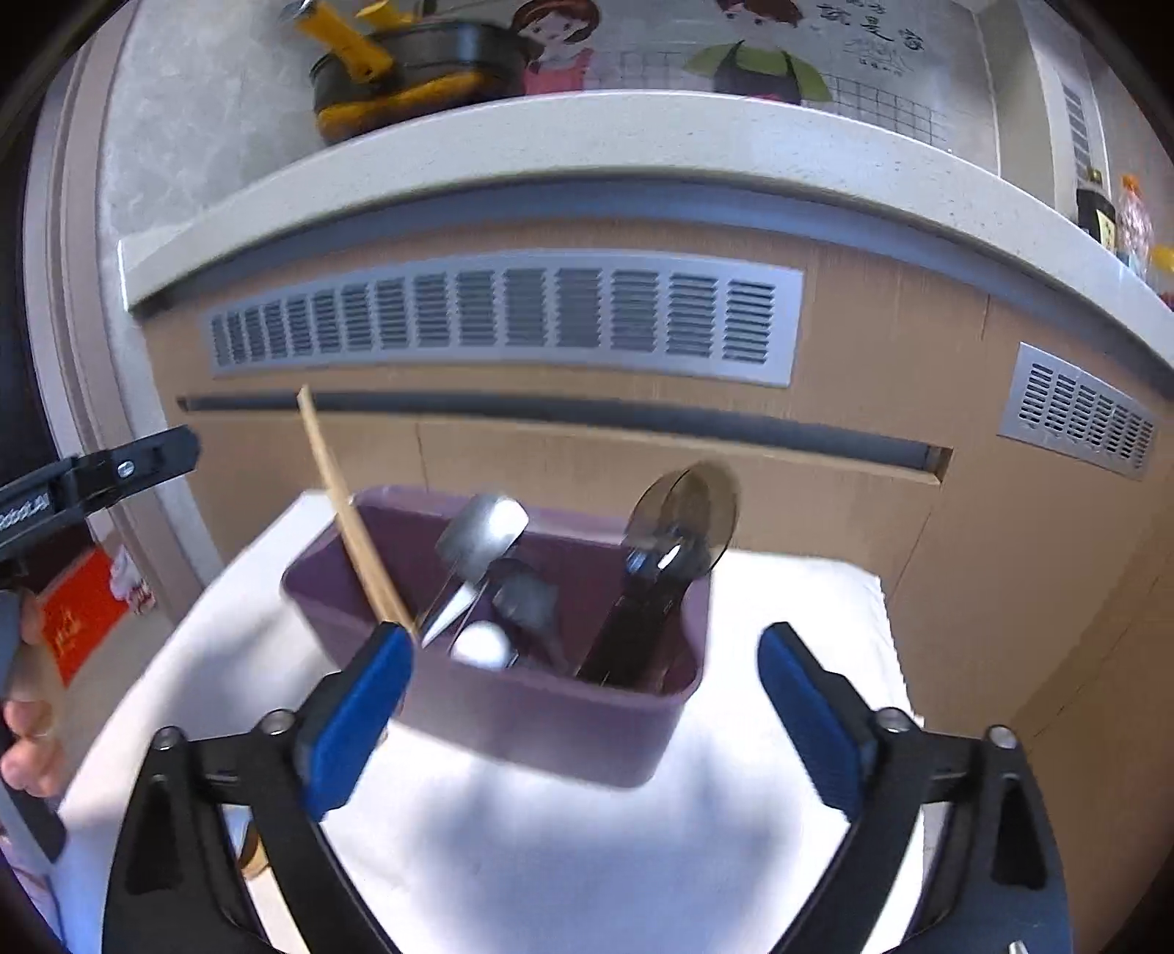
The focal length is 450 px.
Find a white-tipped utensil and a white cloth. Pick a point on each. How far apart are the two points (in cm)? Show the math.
White-tipped utensil: at (481, 646), depth ≈ 15.4 cm
White cloth: at (513, 865), depth ≈ 15.2 cm
Offset in the image plane ≈ 11.2 cm
Depth offset = 15.4 - 15.2 = 0.2 cm
Total distance = √(offset in the image plane² + depth offset²) = √(11.2² + 0.2²) = 11.2 cm
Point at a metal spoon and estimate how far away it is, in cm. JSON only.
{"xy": [483, 539], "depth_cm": 20.2}
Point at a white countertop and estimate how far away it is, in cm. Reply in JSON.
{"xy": [587, 132], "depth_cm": 19.4}
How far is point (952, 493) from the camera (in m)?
0.270
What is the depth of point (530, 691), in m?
0.141
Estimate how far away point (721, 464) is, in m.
0.309
